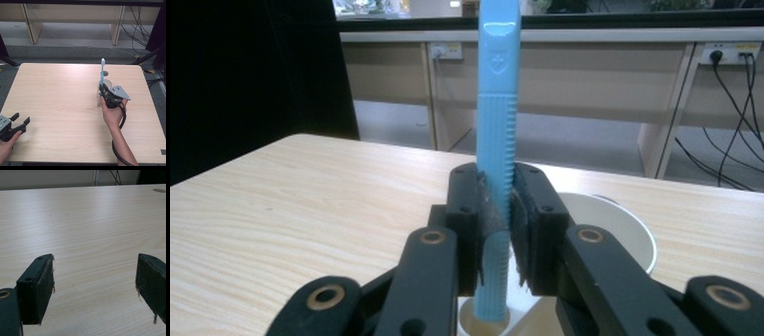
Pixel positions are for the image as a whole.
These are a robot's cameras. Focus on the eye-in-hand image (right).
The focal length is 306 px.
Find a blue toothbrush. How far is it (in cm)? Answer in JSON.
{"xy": [498, 105], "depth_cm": 8.9}
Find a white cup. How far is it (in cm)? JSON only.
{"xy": [618, 224], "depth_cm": 17.5}
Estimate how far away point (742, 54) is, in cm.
114.3
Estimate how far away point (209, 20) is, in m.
0.982
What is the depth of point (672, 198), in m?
0.329
